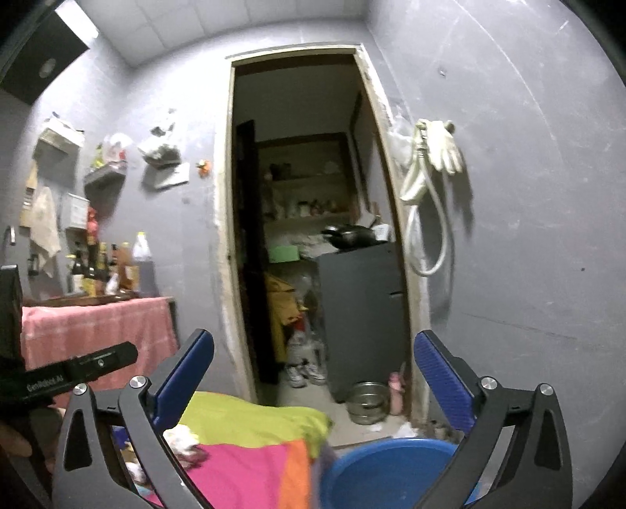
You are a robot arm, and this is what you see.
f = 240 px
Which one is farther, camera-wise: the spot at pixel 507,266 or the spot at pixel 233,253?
I think the spot at pixel 233,253.

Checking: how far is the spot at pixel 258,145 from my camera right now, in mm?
Looks like 2161mm.

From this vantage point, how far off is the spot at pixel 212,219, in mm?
Roughly 864mm.

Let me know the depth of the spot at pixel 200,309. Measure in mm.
The depth is 842mm.

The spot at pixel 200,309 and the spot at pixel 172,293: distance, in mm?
137mm or so.

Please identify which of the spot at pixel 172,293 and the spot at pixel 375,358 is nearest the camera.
Looks like the spot at pixel 172,293.

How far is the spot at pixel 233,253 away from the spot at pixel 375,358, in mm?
903mm

